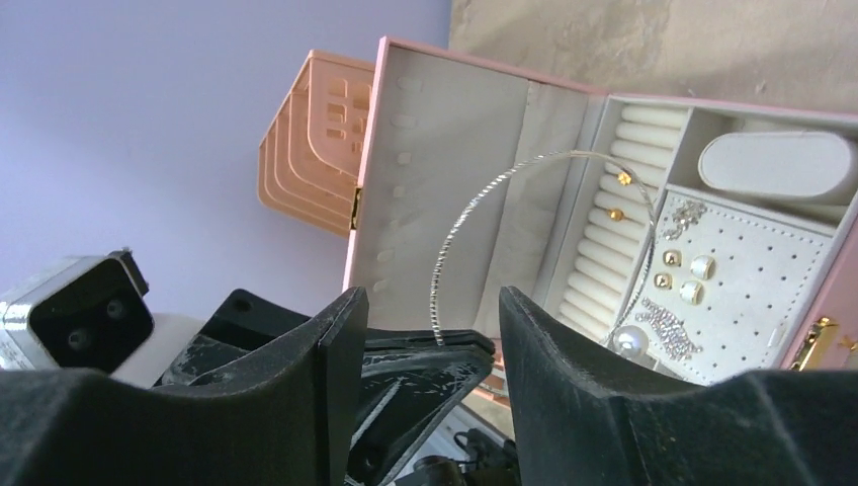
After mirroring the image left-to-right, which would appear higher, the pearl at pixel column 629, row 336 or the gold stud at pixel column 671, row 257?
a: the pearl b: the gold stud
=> b
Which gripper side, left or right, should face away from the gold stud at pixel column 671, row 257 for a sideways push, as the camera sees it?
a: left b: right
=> a
